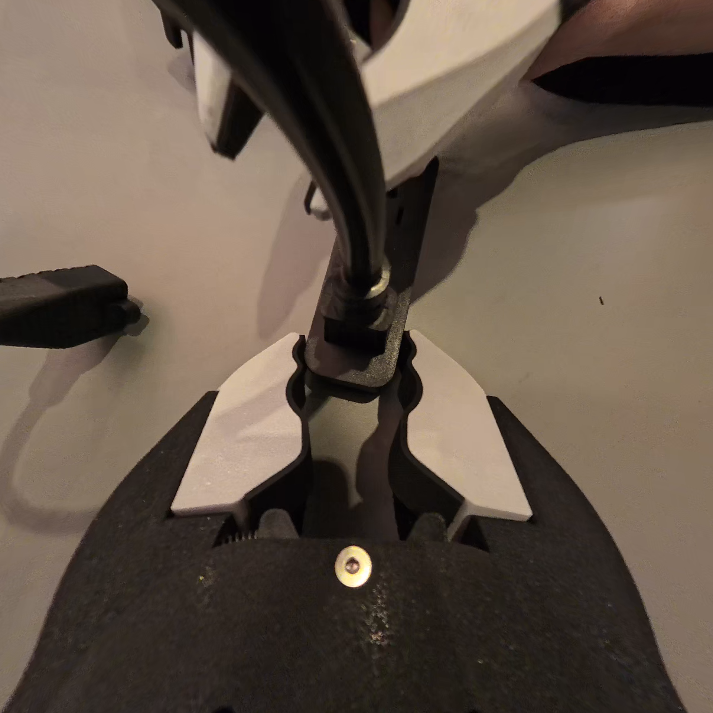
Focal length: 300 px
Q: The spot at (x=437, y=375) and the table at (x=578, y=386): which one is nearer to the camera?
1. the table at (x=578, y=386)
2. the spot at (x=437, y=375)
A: 2
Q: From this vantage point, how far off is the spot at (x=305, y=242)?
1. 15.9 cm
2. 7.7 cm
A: 1
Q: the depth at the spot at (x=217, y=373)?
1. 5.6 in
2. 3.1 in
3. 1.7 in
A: 1
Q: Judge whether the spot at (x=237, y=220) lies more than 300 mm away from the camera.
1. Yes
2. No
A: 2
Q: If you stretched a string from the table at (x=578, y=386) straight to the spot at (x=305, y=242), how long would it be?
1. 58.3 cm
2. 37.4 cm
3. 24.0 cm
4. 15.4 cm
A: 4
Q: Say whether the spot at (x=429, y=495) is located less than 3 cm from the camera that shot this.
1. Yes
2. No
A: 2
